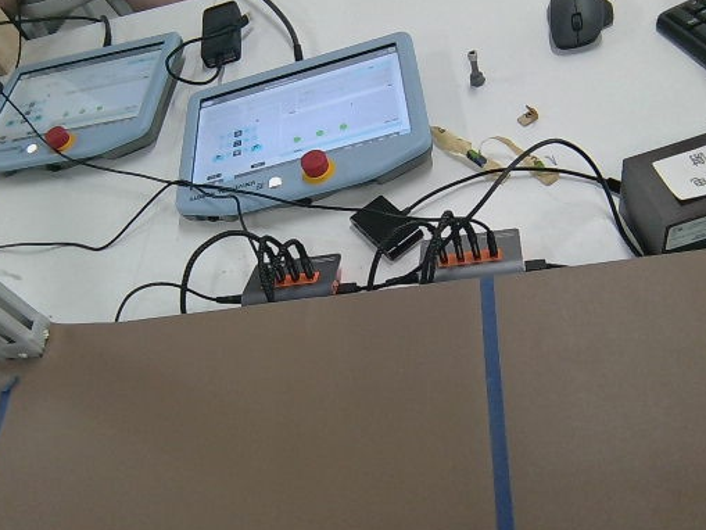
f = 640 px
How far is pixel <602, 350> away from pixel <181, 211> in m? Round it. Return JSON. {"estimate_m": 0.49}
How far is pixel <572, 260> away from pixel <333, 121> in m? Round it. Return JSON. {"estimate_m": 0.32}
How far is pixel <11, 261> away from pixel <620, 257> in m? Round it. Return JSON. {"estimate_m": 0.70}
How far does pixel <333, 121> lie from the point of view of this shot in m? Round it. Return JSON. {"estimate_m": 0.74}
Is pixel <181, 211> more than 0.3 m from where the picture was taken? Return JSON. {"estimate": true}
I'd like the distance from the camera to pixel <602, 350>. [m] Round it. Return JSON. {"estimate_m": 0.41}
